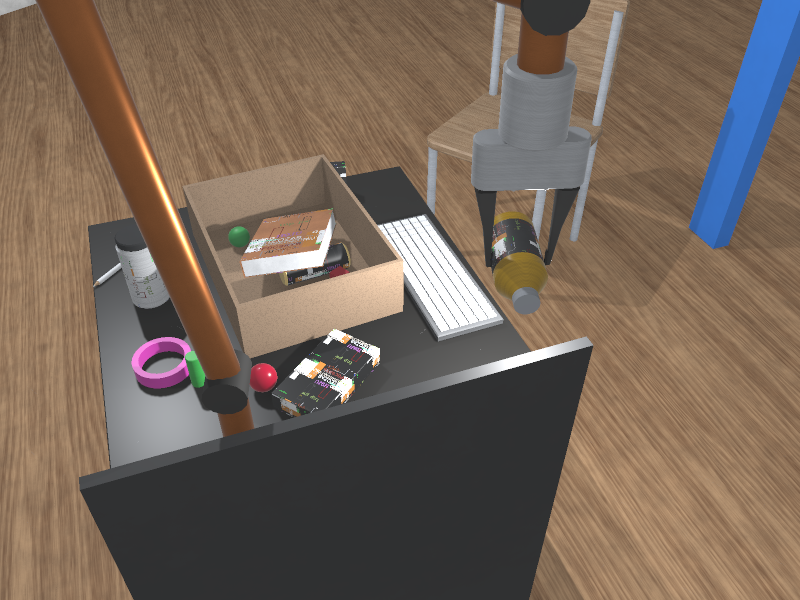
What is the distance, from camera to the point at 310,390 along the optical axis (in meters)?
1.165

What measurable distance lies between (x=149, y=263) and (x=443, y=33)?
322.1cm

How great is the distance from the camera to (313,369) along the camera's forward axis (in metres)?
1.199

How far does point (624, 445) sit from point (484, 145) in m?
1.432

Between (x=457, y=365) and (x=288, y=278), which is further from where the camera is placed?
(x=288, y=278)

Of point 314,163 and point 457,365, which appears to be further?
point 314,163

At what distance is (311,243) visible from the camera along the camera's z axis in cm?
134.0

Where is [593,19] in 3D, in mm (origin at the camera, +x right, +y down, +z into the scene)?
(575, -834, 2173)

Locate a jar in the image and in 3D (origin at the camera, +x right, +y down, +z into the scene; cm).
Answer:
(139,269), at (-46.1, -5.4, 129.5)

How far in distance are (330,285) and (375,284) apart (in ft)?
0.286

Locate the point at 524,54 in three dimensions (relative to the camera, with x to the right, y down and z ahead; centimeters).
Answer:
(11.7, -23.1, 68.8)

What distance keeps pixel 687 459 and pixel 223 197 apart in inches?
53.43

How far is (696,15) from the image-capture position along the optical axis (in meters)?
4.324

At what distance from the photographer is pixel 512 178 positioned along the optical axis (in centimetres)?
77.1

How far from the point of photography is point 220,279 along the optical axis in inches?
50.66

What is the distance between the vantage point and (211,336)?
0.890 meters

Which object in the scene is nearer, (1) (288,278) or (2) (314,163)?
(1) (288,278)

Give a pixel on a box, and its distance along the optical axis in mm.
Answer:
(326, 375), 1189 mm

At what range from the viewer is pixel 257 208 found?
1557mm
